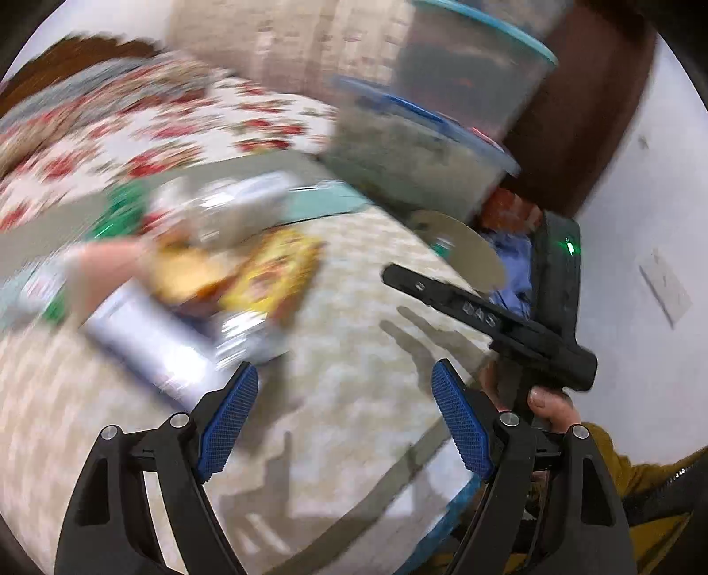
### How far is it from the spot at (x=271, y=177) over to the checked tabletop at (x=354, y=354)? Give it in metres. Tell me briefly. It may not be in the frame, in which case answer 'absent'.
It's about 0.199 meters.

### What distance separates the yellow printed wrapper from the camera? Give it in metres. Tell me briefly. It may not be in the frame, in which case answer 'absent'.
0.231 meters from the camera.

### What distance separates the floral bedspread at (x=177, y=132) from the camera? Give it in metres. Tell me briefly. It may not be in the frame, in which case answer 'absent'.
Somewhere near 0.610 meters.

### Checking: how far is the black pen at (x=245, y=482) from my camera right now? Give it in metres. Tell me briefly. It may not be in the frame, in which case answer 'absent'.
absent

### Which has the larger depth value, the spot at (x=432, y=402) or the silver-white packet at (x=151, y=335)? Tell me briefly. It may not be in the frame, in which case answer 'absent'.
The farther one is the spot at (x=432, y=402).

